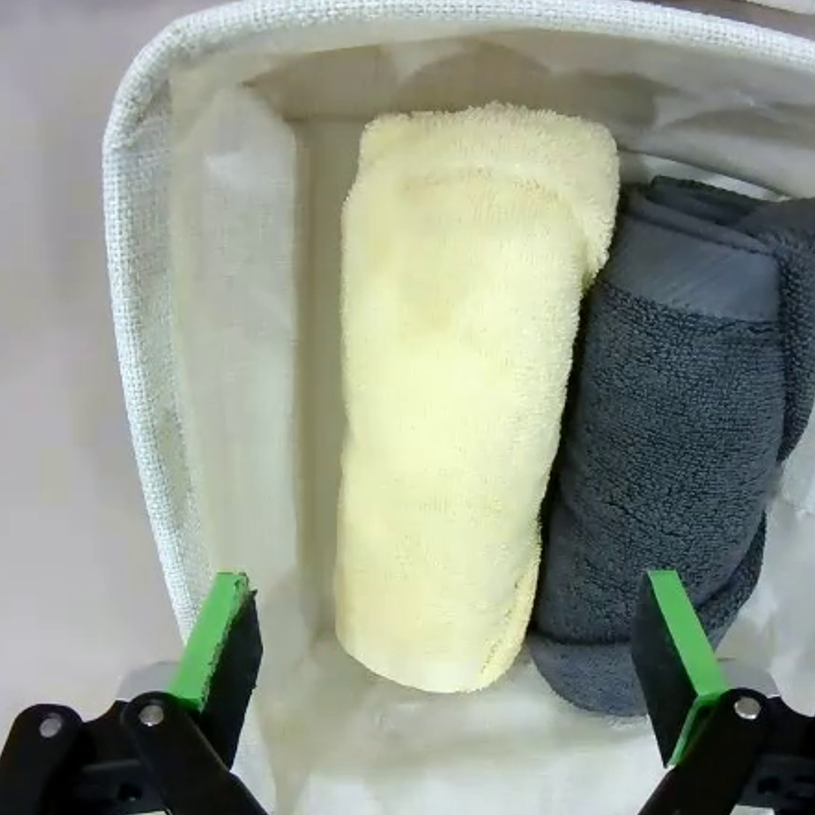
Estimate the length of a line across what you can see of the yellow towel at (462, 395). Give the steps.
Physical span ≈ 6.9 cm
Edges: (344, 370), (560, 416)
Apparent span = √((560 − 344)² + (416 − 370)²) = 221 px
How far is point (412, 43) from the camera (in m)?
0.132
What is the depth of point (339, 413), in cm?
26.5
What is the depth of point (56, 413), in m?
0.264
